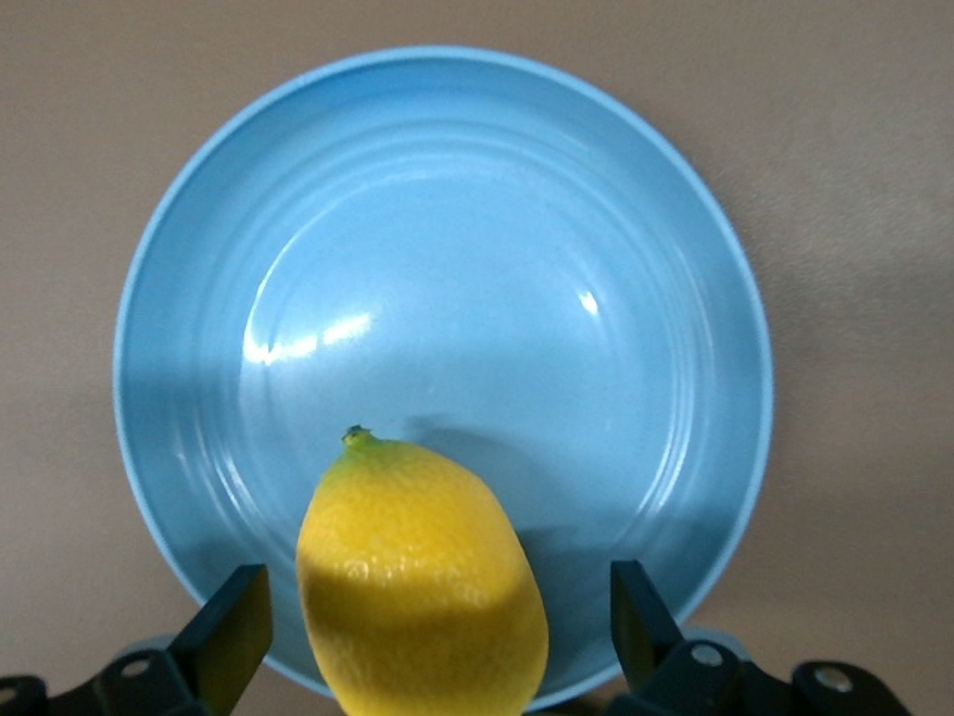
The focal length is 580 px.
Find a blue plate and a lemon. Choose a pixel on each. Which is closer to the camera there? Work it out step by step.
Blue plate: pixel (438, 246), depth ~ 18.3 cm
Lemon: pixel (422, 604), depth ~ 13.5 cm
Depths: 13.5 < 18.3
Closer to the camera: lemon
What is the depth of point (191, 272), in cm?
18.6
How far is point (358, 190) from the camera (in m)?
0.184
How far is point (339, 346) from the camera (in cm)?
19.2
